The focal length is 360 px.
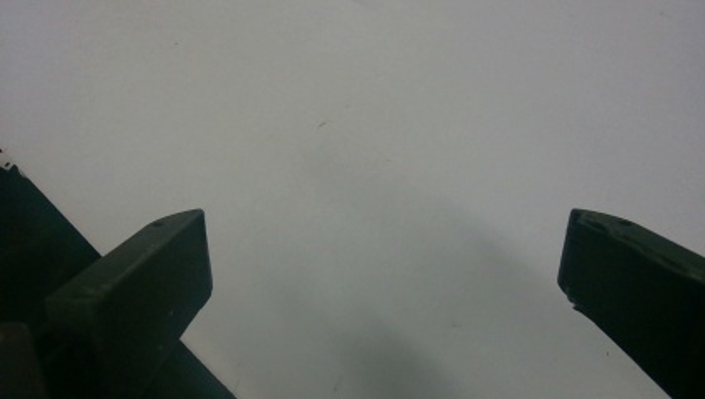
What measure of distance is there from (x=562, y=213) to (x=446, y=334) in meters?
0.084

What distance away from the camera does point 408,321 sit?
15.0cm

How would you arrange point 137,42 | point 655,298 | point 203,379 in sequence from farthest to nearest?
point 137,42 > point 203,379 > point 655,298

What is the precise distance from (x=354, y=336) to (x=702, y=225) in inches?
6.82

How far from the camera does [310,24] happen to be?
24.1 centimetres

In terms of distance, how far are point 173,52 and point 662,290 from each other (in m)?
0.260

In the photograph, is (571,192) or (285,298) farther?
(571,192)

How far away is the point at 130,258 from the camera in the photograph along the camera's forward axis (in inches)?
2.63

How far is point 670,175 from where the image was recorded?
0.184m

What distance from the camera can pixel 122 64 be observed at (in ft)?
0.735

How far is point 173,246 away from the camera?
3.00 inches

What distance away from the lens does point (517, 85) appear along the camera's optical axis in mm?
214

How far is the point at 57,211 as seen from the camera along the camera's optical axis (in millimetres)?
174

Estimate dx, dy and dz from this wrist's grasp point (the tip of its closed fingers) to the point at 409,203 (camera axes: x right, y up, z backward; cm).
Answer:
(1.9, 0.4, -6.4)

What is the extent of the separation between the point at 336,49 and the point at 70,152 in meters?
0.162

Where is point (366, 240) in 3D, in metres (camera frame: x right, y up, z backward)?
(0.007, -0.019, -0.168)

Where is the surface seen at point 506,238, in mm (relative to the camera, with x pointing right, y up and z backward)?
(72, -18, -168)

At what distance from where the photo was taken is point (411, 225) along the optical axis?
17.1 centimetres

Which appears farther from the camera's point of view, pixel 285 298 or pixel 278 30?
pixel 278 30

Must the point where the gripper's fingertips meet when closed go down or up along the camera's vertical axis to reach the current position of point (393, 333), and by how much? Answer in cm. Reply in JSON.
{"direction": "down", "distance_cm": 4.9}

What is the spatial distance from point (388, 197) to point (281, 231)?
5.4 cm

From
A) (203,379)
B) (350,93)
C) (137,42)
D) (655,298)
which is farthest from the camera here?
(137,42)

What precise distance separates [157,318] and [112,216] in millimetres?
130

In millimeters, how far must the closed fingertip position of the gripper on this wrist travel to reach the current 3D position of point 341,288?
57

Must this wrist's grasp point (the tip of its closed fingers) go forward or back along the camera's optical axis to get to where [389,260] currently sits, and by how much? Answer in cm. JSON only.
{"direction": "forward", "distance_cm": 5.1}

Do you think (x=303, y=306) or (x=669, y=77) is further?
(x=669, y=77)

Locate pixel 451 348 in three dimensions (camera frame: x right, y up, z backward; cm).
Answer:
(4.0, -6.0, -14.6)
